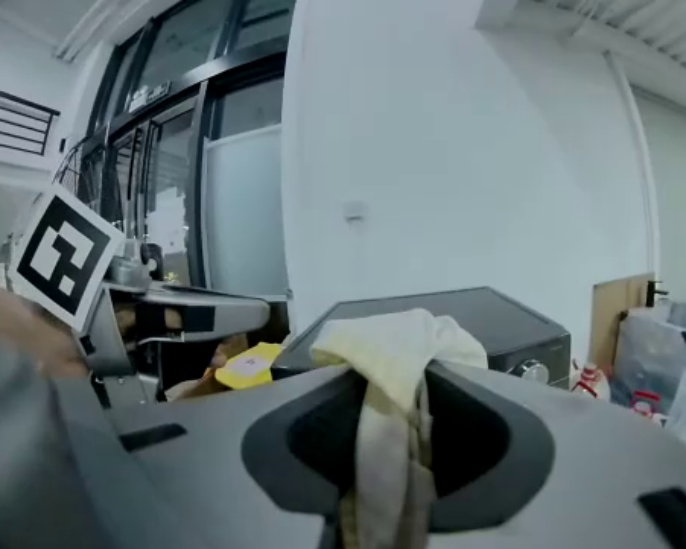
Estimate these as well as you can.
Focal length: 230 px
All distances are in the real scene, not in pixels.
The estimated distance from the spot at pixel 298,245 to the spot at pixel 455,280 is 798 mm.
Looking at the spot at pixel 292,329 and the spot at pixel 501,242, what sits nearer the lens is the spot at pixel 292,329.
From where the picture was taken, the spot at pixel 298,245 is about 1174 mm away.
The scene depth at the spot at pixel 285,190 is 1151 mm.
Along the camera's viewing axis, the spot at pixel 597,341 is 838 mm out.
The direct distance between the spot at pixel 196,203 and the spot at pixel 501,242 works out to 2083 mm.
